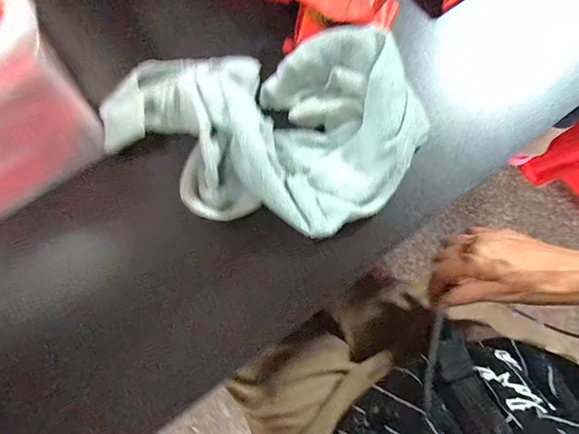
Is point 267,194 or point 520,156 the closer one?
point 267,194

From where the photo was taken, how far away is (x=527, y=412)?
0.951ft

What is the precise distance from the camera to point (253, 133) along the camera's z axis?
25.7 centimetres

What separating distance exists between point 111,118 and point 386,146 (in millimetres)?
197

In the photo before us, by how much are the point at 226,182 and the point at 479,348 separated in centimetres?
27.5

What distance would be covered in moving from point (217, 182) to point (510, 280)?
25.5 centimetres

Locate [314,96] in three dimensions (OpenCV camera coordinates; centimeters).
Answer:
(1.9, -9.0, 28.5)

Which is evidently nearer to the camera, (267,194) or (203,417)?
(267,194)

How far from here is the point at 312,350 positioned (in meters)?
0.45

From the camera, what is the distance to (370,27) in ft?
0.87

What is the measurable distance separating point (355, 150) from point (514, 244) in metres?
0.18

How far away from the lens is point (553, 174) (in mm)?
971

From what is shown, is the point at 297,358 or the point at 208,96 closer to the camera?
the point at 208,96

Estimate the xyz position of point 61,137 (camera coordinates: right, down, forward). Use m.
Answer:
(-0.155, -0.054, 0.259)

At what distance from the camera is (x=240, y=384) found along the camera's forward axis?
42.3 cm

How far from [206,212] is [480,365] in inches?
10.59

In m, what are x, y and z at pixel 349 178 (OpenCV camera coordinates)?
(0.043, -0.028, 0.275)

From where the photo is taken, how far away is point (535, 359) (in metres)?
0.33

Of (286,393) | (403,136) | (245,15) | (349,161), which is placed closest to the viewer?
(403,136)

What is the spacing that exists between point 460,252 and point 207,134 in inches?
9.91

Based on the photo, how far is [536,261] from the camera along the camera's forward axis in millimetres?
321

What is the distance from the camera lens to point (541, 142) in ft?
3.08

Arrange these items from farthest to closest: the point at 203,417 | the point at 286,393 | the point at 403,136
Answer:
the point at 203,417 → the point at 286,393 → the point at 403,136
